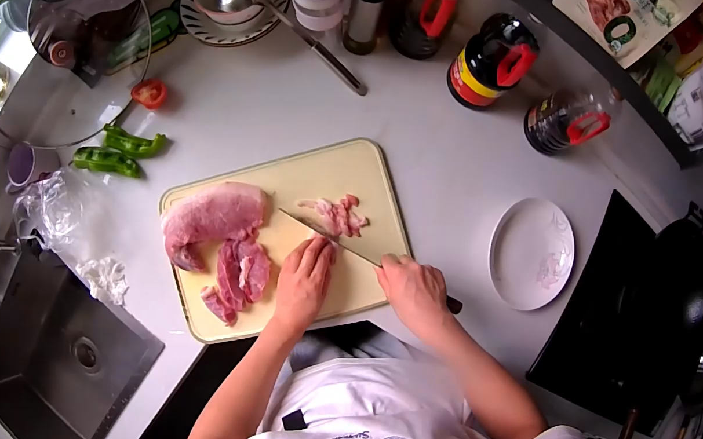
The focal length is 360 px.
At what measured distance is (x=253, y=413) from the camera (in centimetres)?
40.5

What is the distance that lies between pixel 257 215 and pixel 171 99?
27.4cm

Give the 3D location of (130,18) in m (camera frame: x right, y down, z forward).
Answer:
(-0.440, -0.396, 0.530)

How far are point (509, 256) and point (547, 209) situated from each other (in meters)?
0.117

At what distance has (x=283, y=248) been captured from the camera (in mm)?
560

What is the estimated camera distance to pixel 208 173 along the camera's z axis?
0.583 metres

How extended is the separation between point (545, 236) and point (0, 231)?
114.7 cm

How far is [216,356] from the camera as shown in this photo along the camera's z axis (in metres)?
0.624

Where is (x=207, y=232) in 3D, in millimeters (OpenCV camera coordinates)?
(-226, 25, 537)

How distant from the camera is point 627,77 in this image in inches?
12.58

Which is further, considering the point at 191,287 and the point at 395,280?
the point at 191,287

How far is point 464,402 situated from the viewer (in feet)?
1.439

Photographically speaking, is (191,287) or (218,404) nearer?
(218,404)

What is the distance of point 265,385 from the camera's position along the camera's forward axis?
1.465 feet

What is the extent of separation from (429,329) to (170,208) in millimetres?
447

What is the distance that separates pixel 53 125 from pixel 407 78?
0.717 m

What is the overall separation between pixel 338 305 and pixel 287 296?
9.4cm

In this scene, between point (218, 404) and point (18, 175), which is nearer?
point (218, 404)

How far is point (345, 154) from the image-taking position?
58.1cm

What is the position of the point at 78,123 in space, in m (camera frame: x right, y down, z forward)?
(-0.557, -0.181, 0.555)

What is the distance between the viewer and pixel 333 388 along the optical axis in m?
0.437
